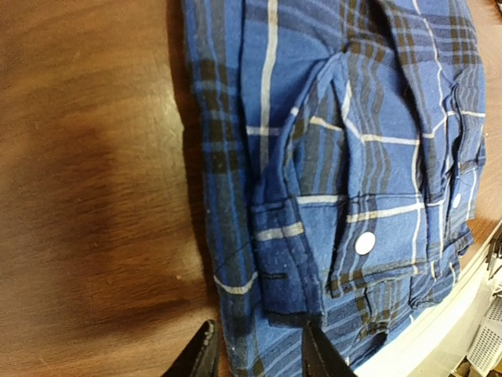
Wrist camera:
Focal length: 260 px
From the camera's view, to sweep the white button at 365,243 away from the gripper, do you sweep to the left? no
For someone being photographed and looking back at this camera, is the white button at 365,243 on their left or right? left
